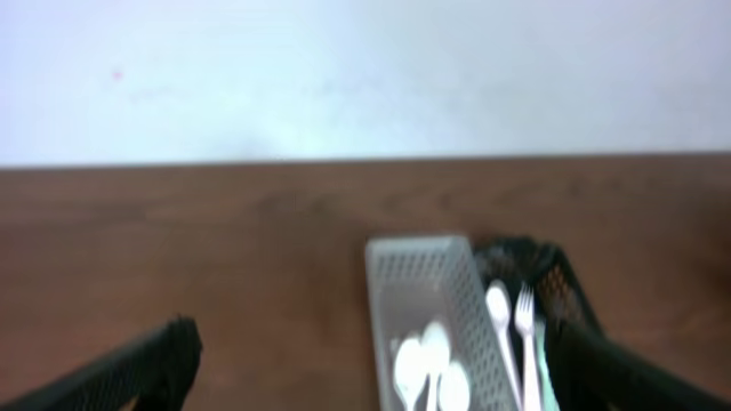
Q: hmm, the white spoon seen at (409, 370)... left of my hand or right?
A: Right
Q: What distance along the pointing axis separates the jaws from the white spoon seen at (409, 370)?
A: 23.6 centimetres
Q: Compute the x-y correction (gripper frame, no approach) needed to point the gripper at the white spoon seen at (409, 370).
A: 4.9 centimetres to the right; 29.5 centimetres down
